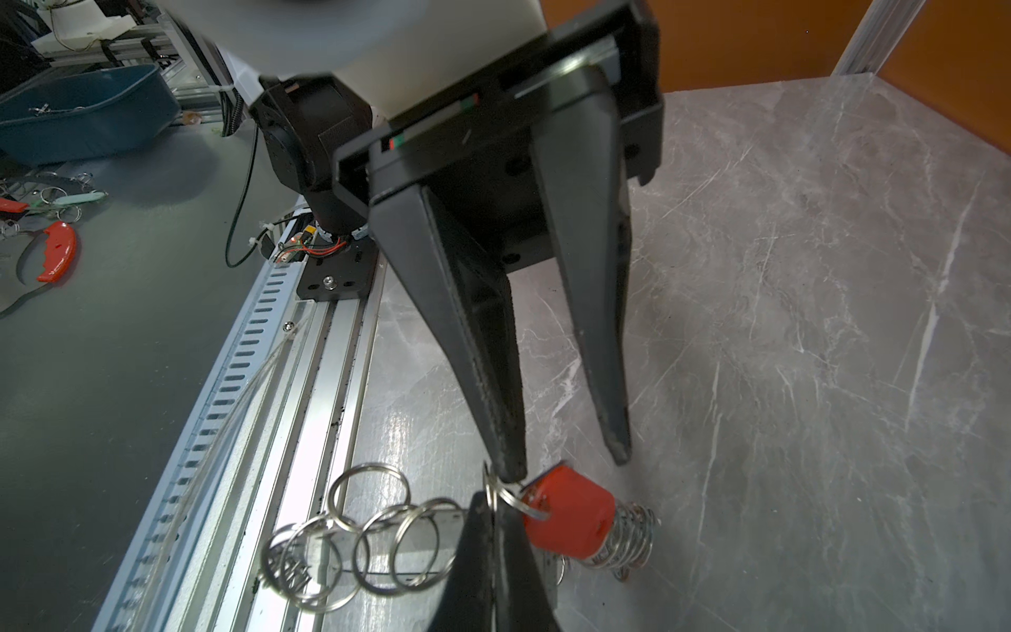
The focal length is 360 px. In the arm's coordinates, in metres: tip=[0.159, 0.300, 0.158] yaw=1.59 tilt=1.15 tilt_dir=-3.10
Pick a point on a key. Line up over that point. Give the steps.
Key: at (566, 514)
Spot straight below the gripper: (503, 565)
Error right in the image ≈ 0.022 m
Error up in the image ≈ 0.001 m
Image right, in the arm's axes = (cos(yaw), sin(yaw)) = (cos(1.59), sin(1.59)) = (-0.019, 1.000)
Image up, in the arm's axes = (-sin(yaw), cos(yaw)) = (-1.000, -0.019)
Move = error right × image right + error up × image up = 0.022 × (-0.019, 1.000) + 0.001 × (-1.000, -0.019) = (-0.001, 0.022) m
Goal = tip + move = (0.159, 0.300) + (-0.001, 0.022) = (0.158, 0.322) m
Distance to move = √((-0.001)² + 0.022²) = 0.022 m
Already lined up (within 0.02 m)? 0.022 ≥ 0.02, so no
